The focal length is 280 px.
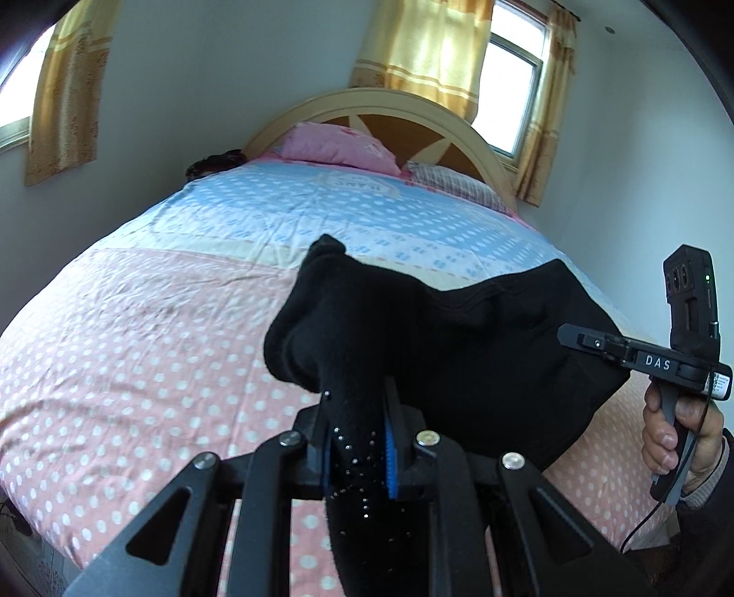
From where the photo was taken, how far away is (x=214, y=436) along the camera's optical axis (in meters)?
0.175

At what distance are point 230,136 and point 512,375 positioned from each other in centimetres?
203.7

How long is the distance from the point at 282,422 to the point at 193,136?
210.5 cm

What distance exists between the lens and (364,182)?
102.0 cm

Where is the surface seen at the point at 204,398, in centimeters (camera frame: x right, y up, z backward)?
(-12.6, -7.0, -19.7)

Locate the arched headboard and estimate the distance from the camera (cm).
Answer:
[367,104], 138.1 cm

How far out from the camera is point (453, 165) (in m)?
1.602

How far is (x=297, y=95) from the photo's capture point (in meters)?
1.357

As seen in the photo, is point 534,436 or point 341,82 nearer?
point 534,436

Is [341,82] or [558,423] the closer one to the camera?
[558,423]

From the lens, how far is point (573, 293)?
0.653ft

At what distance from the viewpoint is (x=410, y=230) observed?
2.131 ft

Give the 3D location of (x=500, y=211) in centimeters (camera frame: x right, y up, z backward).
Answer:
(82.0, 58.8, -140.3)

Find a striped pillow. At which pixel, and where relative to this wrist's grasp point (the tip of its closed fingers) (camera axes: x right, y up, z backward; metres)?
(450, 182), offset (0.517, 0.776, -1.271)

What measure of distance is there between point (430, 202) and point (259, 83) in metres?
1.422

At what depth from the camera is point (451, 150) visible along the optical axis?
1.545m

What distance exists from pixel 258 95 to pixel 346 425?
201.1 cm

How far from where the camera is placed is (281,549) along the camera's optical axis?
0.041 m

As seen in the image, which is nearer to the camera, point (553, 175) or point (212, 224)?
point (212, 224)
